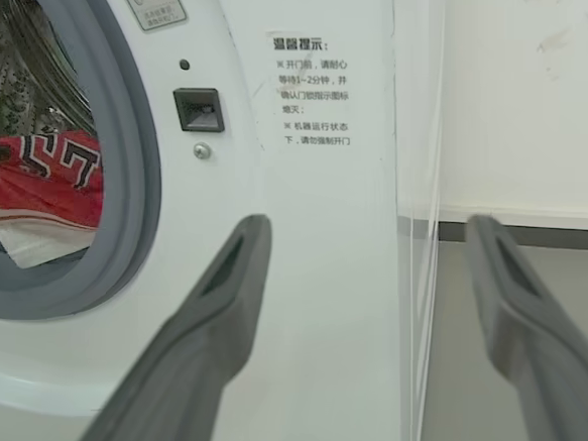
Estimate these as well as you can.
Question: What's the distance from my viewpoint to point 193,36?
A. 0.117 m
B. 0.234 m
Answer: B

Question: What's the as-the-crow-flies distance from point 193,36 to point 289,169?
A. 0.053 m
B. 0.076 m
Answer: B

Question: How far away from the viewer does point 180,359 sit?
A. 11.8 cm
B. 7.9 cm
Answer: B

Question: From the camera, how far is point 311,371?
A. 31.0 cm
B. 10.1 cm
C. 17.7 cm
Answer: A

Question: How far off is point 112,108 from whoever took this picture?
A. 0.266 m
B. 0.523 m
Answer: A

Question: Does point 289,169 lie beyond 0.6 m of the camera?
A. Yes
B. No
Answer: B

